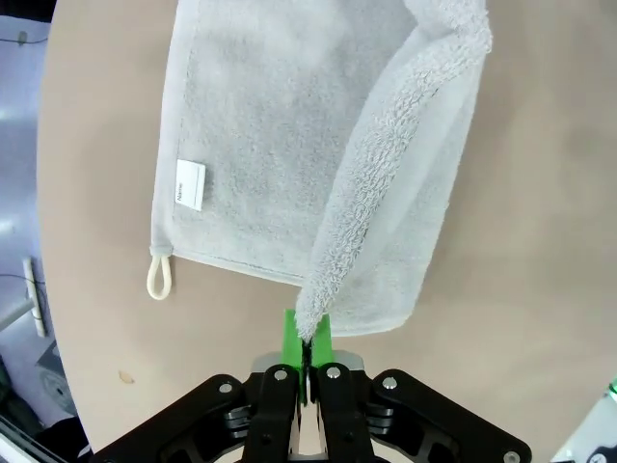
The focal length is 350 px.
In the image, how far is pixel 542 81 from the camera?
17.8 centimetres

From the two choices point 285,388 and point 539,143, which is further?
point 539,143

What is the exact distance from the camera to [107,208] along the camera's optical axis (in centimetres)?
24.9

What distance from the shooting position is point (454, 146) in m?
0.20

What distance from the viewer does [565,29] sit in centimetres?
16.1

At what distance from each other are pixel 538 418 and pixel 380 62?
349 mm

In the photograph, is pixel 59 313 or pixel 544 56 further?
pixel 59 313

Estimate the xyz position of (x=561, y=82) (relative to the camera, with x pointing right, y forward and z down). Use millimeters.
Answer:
(171, 175, -104)

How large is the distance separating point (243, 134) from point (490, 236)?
0.585 feet

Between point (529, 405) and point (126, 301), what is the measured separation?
0.38 m

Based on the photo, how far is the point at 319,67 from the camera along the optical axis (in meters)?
0.20

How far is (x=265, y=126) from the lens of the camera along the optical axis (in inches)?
8.42

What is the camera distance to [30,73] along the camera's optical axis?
1.11m

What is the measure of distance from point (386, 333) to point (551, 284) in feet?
0.45

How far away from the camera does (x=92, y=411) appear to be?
346 mm

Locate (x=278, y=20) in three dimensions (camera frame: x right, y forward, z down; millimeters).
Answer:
(-18, 190, -136)

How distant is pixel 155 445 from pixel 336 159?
184 millimetres

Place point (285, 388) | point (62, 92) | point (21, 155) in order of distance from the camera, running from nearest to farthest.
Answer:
1. point (285, 388)
2. point (62, 92)
3. point (21, 155)

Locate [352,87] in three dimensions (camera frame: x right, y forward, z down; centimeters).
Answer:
(2.7, 19.9, -9.1)

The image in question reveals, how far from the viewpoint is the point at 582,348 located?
0.762 feet

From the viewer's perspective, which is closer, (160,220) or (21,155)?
(160,220)

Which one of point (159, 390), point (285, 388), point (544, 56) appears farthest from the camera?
point (159, 390)

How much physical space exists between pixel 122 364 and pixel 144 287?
0.10 metres
